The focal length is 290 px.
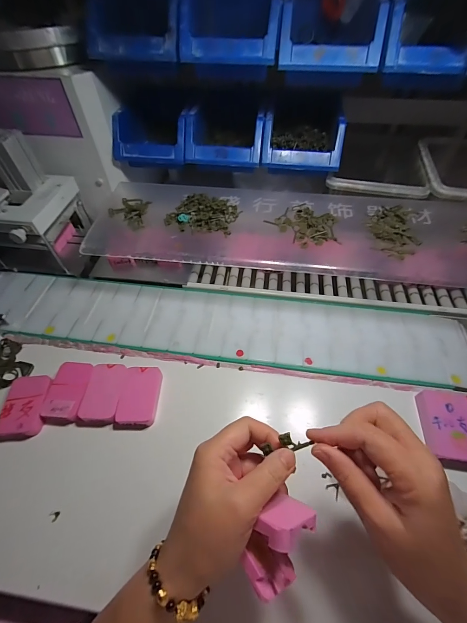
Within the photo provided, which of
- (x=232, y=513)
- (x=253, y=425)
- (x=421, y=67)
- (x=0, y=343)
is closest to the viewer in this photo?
(x=232, y=513)

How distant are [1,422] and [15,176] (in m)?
0.360

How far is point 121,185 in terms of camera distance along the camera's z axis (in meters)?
0.508

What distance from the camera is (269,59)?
0.363 m

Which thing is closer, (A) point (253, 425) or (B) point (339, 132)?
(A) point (253, 425)

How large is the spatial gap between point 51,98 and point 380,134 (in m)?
0.576

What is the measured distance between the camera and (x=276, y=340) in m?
0.421

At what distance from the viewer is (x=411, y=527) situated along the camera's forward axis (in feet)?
0.598

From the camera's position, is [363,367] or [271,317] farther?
[271,317]

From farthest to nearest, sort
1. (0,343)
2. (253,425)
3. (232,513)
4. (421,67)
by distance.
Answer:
(0,343) > (421,67) > (253,425) > (232,513)

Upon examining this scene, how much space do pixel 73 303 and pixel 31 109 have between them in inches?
11.95

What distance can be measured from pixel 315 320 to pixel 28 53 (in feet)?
1.949

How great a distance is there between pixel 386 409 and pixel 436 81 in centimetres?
57.4

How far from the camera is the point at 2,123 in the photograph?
1.531ft

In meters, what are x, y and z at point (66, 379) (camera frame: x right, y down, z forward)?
(-0.217, 0.089, 0.374)

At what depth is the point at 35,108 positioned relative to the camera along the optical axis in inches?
17.38

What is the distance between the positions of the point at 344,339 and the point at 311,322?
0.174 feet

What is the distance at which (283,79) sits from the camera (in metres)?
0.479

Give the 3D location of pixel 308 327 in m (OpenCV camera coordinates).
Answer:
(0.112, 0.023, 0.434)

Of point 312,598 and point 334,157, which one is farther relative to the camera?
point 334,157

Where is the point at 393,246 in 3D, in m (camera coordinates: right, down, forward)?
(0.217, -0.087, 0.390)

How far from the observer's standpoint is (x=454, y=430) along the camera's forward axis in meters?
0.333

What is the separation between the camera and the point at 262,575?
0.649ft
